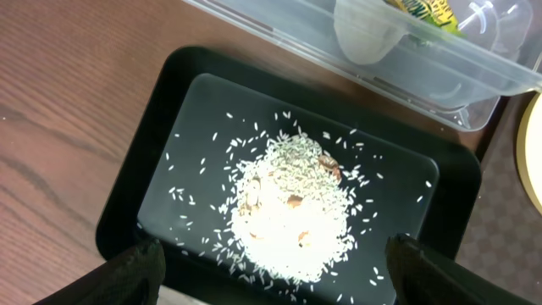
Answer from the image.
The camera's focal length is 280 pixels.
The camera sees the black tray located at [127, 183] at a depth of twenty-three centimetres.
The estimated distance from the black tray located at [127, 183] to the spot at pixel [58, 213] is nine centimetres.
In camera coordinates, the spot at pixel [520, 227] has a depth of twenty-five centimetres.
Going straight from the spot at pixel [334, 136] to the spot at pixel [184, 219] covers sixteen centimetres.
Measured in 3D, the distance from the spot at pixel [334, 16] to the spot at pixel [478, 235] is twenty-three centimetres.
